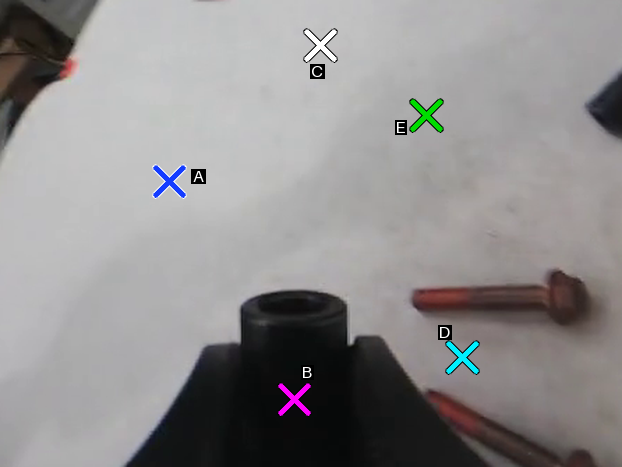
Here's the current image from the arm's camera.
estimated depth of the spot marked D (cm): 28.8
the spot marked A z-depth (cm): 47.7
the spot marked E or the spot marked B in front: spot marked B
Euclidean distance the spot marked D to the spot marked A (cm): 26.4
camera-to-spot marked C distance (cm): 43.3
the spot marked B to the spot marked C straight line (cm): 35.9
